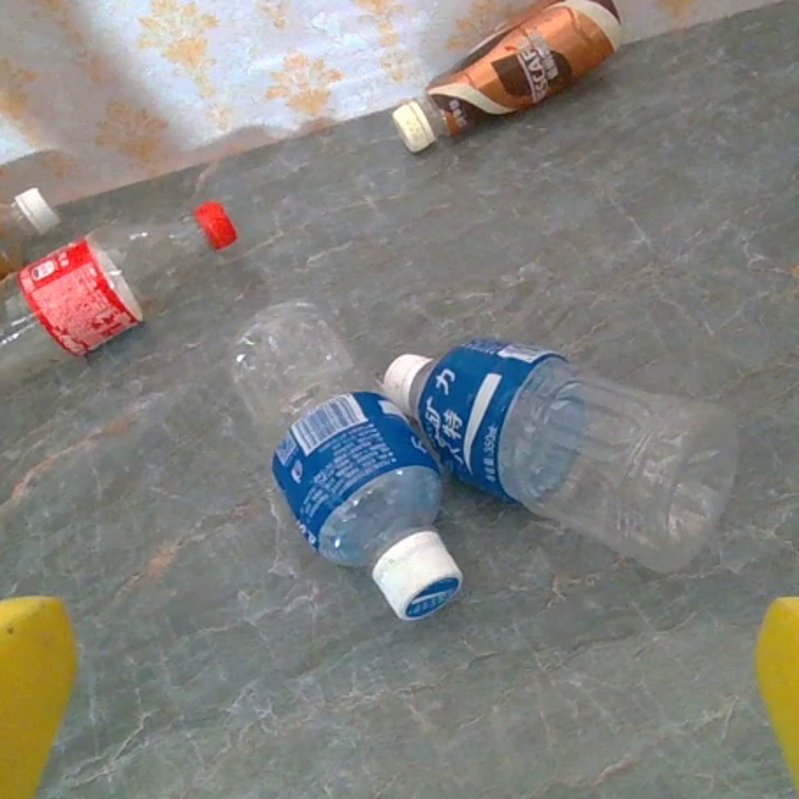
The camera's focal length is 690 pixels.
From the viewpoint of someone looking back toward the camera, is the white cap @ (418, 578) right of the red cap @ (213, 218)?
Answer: no
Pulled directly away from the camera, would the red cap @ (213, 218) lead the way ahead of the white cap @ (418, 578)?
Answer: yes
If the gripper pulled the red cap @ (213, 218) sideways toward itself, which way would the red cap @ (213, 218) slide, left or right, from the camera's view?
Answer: right
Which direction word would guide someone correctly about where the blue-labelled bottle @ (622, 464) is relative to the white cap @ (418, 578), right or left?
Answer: right
